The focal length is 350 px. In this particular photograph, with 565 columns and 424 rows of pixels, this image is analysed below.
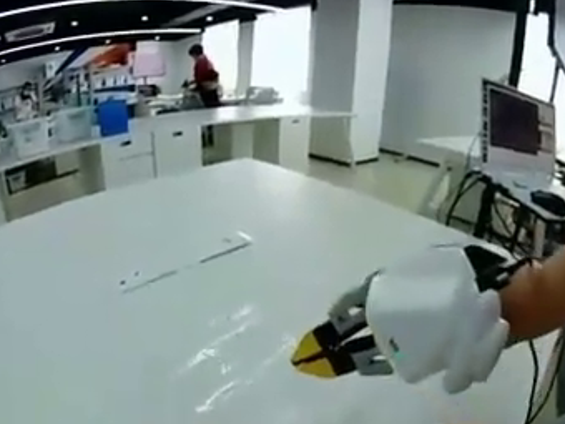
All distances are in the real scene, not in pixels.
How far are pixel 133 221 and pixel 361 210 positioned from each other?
57.1 cm

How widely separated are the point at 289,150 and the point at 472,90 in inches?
104.67

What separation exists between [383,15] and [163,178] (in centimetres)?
405.6

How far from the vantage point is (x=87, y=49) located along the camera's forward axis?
5.388 m

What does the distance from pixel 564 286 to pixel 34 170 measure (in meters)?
5.046

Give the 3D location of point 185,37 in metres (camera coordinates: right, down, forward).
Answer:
(-1.919, -3.470, 6.142)

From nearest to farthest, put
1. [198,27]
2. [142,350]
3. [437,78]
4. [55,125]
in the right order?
1. [142,350]
2. [55,125]
3. [437,78]
4. [198,27]

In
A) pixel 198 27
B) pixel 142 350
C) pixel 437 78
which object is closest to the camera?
pixel 142 350

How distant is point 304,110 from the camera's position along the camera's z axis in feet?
12.146

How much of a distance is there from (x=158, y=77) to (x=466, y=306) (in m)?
6.306

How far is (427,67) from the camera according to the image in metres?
4.315

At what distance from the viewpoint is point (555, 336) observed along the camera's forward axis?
1.388ft

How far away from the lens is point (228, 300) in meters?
0.524

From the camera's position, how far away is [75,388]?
338mm

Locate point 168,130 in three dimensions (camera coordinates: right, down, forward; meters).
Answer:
(-0.844, -0.624, 2.492)

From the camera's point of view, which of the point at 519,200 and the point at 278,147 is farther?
the point at 278,147

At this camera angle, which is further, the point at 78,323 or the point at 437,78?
the point at 437,78

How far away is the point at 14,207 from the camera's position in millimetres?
3256

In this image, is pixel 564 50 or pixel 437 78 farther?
pixel 437 78

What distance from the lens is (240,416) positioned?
1.067ft

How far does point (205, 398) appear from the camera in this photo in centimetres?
34.6

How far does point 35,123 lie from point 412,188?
3504 millimetres

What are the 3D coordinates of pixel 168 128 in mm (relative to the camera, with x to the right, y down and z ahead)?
(-846, -638, 2498)
